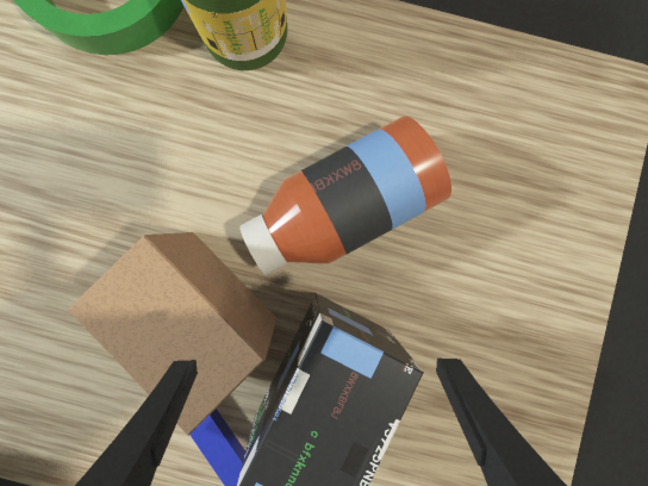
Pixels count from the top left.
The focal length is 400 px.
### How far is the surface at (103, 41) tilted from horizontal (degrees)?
About 89 deg

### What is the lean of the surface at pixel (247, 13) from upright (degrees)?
About 0 deg

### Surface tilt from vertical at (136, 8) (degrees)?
About 90 deg

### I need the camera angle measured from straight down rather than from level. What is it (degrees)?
About 4 deg

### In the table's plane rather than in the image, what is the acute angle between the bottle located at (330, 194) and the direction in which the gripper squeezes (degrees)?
About 28 deg

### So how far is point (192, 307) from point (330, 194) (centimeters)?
About 8cm

